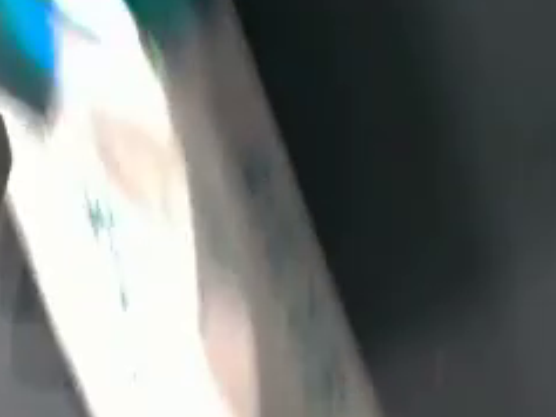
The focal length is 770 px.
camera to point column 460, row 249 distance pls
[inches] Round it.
8 in
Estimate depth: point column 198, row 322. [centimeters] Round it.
12 cm
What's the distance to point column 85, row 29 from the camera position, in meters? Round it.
0.11 m
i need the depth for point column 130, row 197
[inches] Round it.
5 in
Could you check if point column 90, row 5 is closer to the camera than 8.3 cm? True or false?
false
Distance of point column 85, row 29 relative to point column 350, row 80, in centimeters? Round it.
9 cm
